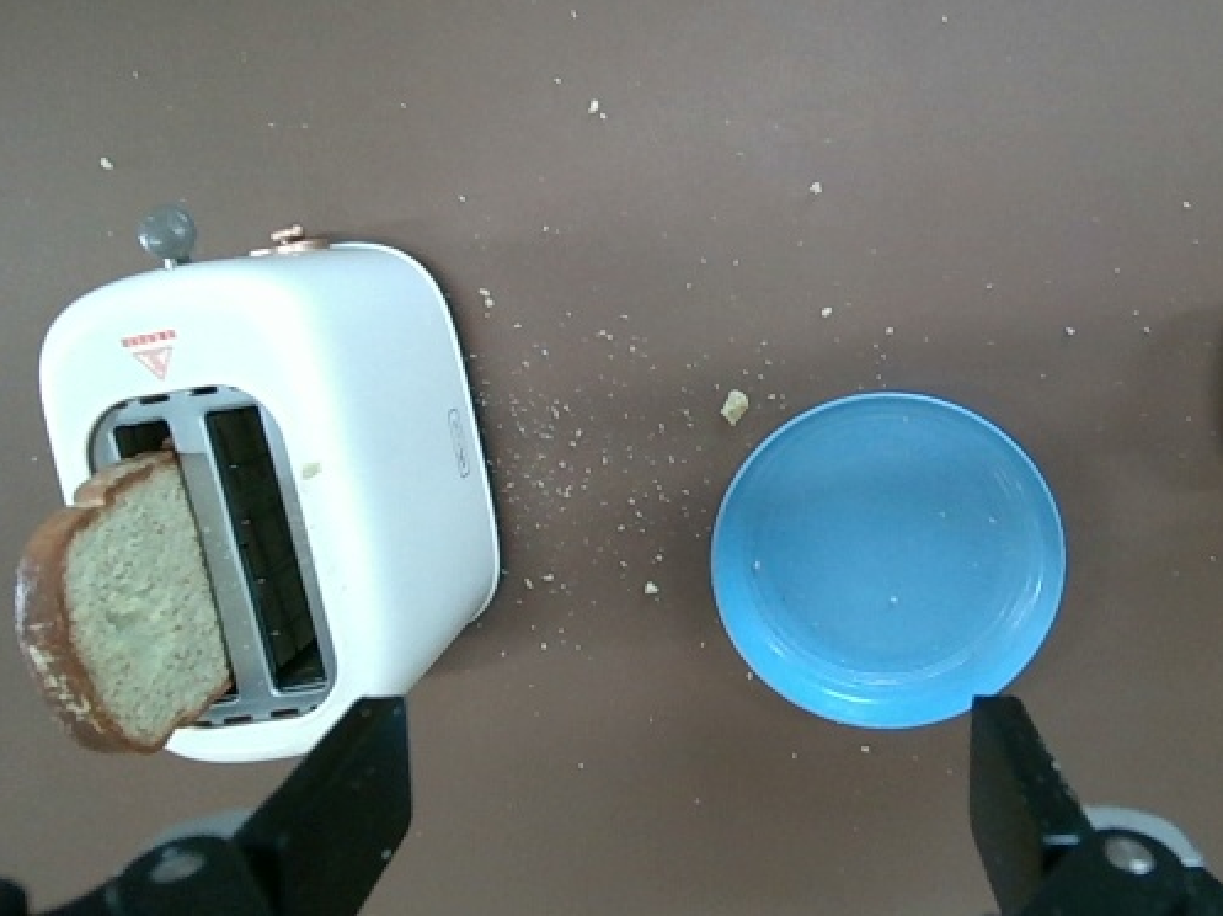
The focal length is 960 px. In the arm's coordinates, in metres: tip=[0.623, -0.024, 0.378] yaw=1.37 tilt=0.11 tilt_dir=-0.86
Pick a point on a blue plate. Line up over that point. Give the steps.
Blue plate: at (889, 530)
Going straight down, the gripper lands at: (780, 347)
Error right in the picture ≈ 0.061 m
Error up in the picture ≈ -0.107 m
Picture right, in the arm's axes = (cos(yaw), sin(yaw)) = (cos(1.37), sin(1.37)) = (0.199, 0.980)
Picture up, in the arm's axes = (-sin(yaw), cos(yaw)) = (-0.980, 0.199)
Move = error right * picture right + error up * picture up = 0.061 * (0.199, 0.980) + (-0.107) * (-0.980, 0.199) = (0.117, 0.038) m
New position = tip + move = (0.623, -0.024) + (0.117, 0.038) = (0.740, 0.014) m
Distance to move = sqrt(0.117^2 + 0.038^2) = 0.123 m
Lined up before the move (within 0.02 m)? 0.123 >= 0.02, so no
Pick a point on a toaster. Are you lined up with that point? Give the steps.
Toaster: at (298, 370)
Going straight down, the gripper lands at: (780, 347)
Error right in the picture ≈ -0.194 m
Error up in the picture ≈ 0.020 m, after correcting for the viewing angle (in raw pixels, the point is below the landing spot)
Picture right, in the arm's axes = (cos(yaw), sin(yaw)) = (cos(1.37), sin(1.37)) = (0.199, 0.980)
Picture up, in the arm's axes = (-sin(yaw), cos(yaw)) = (-0.980, 0.199)
Move = error right * picture right + error up * picture up = -0.194 * (0.199, 0.980) + 0.020 * (-0.980, 0.199) = (-0.058, -0.186) m
New position = tip + move = (0.623, -0.024) + (-0.058, -0.186) = (0.565, -0.210) m
Distance to move = sqrt((-0.058)^2 + (-0.186)^2) = 0.195 m
Lined up (within 0.02 m)? 0.195 >= 0.02, so no
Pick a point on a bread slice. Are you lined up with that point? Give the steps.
Bread slice: at (114, 602)
Going straight down, the gripper lands at: (780, 347)
Error right in the picture ≈ -0.248 m
Error up in the picture ≈ -0.061 m
Picture right, in the arm's axes = (cos(yaw), sin(yaw)) = (cos(1.37), sin(1.37)) = (0.199, 0.980)
Picture up, in the arm's axes = (-sin(yaw), cos(yaw)) = (-0.980, 0.199)
Move = error right * picture right + error up * picture up = -0.248 * (0.199, 0.980) + (-0.061) * (-0.980, 0.199) = (0.010, -0.255) m
New position = tip + move = (0.623, -0.024) + (0.010, -0.255) = (0.633, -0.279) m
Distance to move = sqrt(0.010^2 + (-0.255)^2) = 0.255 m
Lined up (within 0.02 m)? 0.255 >= 0.02, so no
